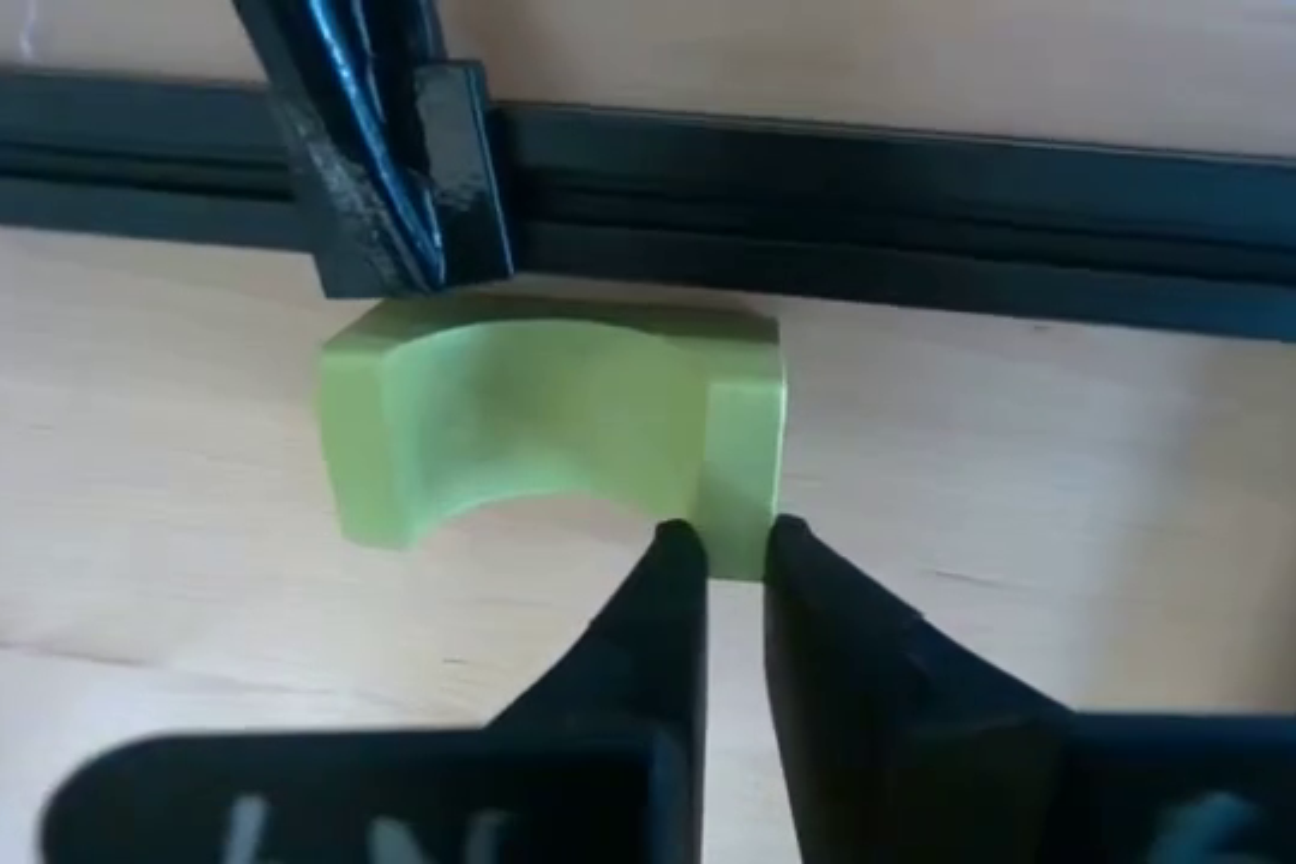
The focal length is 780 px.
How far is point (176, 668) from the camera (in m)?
0.16
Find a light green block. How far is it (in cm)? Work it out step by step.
Location: (500, 397)
Edge pixels: (321, 411), (780, 450)
Size in the image = √((780 − 321)² + (450 − 411)²) = 461 px
Physical size ≈ 6.4 cm
Depth = focal length × physical size / size in the image = 780 × 6.4 / 461 = 10.8 cm
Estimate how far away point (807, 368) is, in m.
0.11
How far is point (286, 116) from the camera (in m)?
0.08
